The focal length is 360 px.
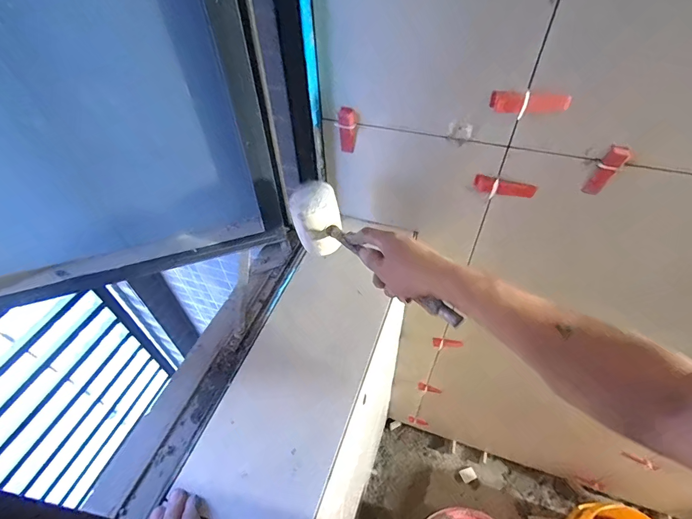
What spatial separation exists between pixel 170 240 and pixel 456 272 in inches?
19.12

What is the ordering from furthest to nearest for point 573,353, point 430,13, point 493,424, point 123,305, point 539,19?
point 493,424
point 123,305
point 430,13
point 539,19
point 573,353

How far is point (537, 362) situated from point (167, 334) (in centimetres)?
133.1

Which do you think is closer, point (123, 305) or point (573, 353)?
point (573, 353)

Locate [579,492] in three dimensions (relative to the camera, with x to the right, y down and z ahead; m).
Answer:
(0.813, 0.810, 1.258)

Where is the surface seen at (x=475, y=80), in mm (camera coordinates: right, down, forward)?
(164, -227, 458)

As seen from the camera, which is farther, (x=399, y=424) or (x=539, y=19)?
(x=399, y=424)

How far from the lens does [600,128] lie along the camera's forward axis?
505 mm

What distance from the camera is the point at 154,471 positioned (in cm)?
43.5

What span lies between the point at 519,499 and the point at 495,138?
1.31m

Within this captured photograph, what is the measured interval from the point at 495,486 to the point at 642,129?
4.173ft

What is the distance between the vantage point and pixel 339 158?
2.010 feet

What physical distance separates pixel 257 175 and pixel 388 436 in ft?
3.92

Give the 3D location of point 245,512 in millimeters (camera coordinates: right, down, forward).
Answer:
(-108, 271, 388)

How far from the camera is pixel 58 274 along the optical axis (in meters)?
0.58

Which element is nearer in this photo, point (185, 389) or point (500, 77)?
point (500, 77)

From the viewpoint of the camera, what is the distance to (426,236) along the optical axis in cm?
67.1

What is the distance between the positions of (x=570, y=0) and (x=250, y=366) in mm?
609

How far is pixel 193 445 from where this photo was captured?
437mm

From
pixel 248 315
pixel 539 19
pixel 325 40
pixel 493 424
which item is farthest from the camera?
pixel 493 424

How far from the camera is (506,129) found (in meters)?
0.47

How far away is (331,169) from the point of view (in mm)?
633

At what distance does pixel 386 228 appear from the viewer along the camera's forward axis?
26.97 inches
